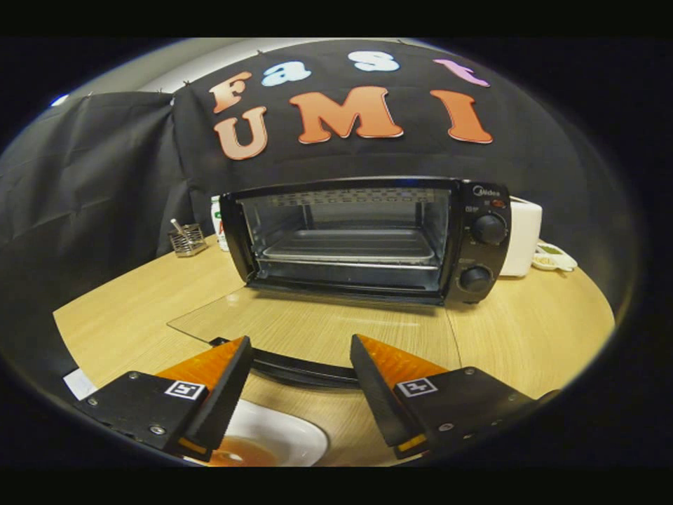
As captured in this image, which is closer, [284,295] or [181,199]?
[284,295]

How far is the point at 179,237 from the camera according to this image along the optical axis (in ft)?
1.580

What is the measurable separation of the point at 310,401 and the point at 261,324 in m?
0.130

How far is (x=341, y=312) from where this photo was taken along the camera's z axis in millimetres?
246

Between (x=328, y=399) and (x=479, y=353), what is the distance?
142 mm

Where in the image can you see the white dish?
(281, 435)

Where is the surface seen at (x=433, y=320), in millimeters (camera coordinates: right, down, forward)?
(103, 91, 213)

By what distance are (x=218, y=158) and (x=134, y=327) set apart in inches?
32.89

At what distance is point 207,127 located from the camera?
643 millimetres

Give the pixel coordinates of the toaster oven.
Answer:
(365, 238)

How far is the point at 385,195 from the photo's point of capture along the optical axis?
0.610 ft

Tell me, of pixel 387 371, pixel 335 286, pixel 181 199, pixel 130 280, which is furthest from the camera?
pixel 181 199

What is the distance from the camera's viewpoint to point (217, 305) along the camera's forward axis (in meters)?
0.268

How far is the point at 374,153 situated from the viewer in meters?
0.563

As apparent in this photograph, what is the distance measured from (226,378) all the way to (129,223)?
1007 millimetres

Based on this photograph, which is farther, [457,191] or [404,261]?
[404,261]

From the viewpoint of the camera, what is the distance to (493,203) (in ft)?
0.501

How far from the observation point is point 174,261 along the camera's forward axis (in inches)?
18.83

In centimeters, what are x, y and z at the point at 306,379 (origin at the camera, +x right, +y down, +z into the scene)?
(-1.8, 12.1, 13.5)
